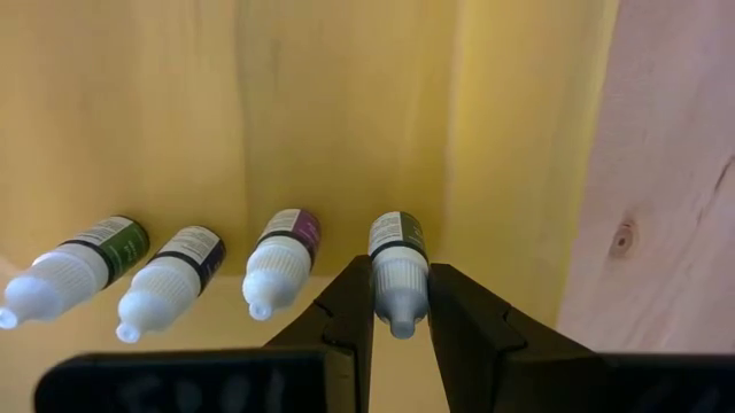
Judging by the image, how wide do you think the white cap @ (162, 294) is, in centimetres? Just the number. 1.6
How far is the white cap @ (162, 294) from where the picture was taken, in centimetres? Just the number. 10.2
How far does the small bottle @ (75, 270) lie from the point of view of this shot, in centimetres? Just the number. 10.0
